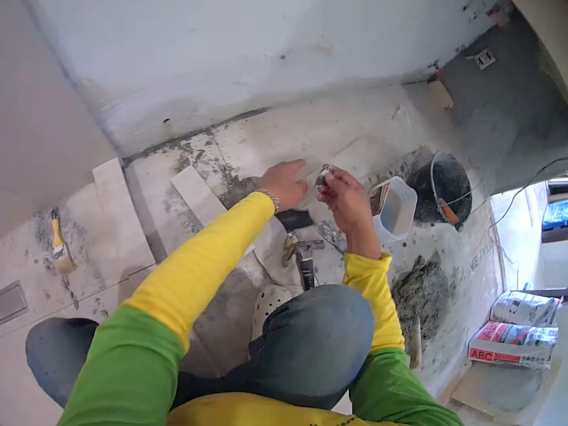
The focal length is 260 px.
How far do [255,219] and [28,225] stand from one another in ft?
2.330

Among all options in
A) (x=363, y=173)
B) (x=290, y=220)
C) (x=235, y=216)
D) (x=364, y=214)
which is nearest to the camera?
(x=235, y=216)

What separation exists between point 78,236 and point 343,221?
2.175 ft

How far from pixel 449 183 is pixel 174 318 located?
3.175 ft

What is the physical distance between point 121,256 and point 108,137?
286mm

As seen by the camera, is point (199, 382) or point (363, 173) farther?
point (363, 173)

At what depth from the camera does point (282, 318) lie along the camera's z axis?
1.014 feet

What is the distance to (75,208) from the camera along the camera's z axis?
0.526 metres

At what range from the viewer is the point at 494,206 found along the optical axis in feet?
3.754

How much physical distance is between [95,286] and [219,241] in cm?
48.4

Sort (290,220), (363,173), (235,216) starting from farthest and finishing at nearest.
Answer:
(363,173) > (290,220) > (235,216)

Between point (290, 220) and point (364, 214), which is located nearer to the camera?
point (364, 214)

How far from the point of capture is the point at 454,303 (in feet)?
2.884

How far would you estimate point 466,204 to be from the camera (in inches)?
30.62

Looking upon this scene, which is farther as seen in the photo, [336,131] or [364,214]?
[336,131]

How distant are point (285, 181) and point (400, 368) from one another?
1.178 ft

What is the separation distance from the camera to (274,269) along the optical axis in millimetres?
673

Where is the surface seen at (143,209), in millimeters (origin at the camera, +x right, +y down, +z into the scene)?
(-372, -9, 605)

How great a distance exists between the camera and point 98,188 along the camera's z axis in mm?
493

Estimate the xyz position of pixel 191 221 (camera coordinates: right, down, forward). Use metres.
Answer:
(-0.237, 0.022, 0.625)

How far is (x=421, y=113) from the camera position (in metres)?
0.991

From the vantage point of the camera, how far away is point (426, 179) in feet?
2.432

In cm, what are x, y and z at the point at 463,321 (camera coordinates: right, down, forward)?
(86.4, 50.1, 90.3)
